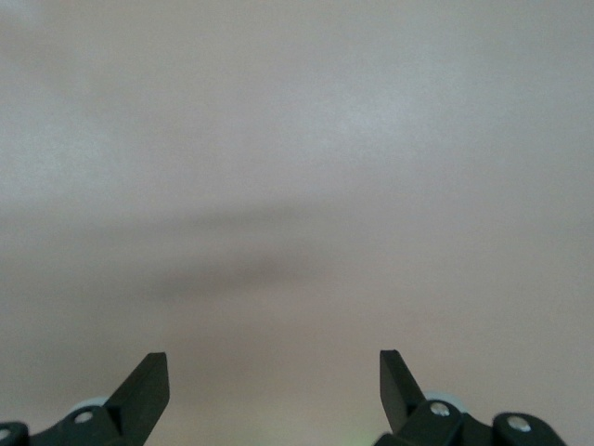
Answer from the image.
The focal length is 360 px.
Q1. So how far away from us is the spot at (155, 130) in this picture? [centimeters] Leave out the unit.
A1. 57.5

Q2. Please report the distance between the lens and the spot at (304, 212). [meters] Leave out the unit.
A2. 0.591

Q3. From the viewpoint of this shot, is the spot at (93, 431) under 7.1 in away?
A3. Yes

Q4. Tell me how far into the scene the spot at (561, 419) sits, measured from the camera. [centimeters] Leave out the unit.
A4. 64.6

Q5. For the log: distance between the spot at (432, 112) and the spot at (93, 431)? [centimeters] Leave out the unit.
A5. 57.3

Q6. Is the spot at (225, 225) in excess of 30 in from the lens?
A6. No

